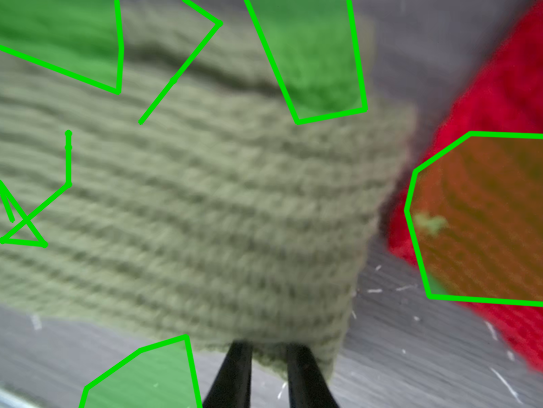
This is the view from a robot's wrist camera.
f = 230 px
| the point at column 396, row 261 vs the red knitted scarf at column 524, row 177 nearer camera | the red knitted scarf at column 524, row 177 |
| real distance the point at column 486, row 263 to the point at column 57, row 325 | 0.20 m |
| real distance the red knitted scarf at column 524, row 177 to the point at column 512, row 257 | 0.02 m |
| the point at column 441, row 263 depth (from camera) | 0.07 m |
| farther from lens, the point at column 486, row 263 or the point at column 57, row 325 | the point at column 57, row 325 |
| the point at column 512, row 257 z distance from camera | 0.06 m |
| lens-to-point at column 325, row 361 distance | 0.07 m |
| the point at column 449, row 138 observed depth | 0.06 m |
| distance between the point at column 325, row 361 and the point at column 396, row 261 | 0.04 m |
